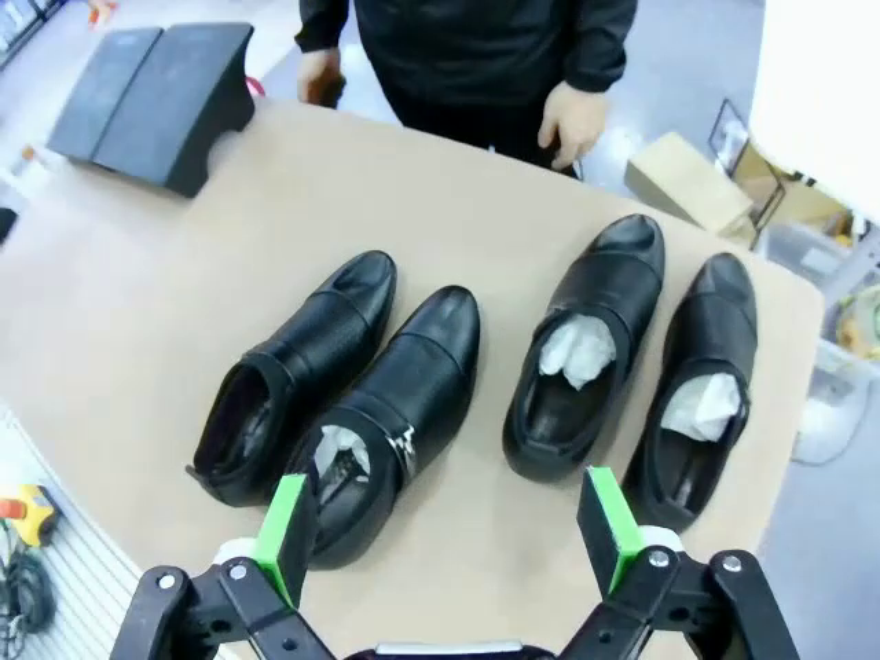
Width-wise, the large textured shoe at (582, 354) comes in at 76 millimetres.
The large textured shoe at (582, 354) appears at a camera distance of 384 millimetres.
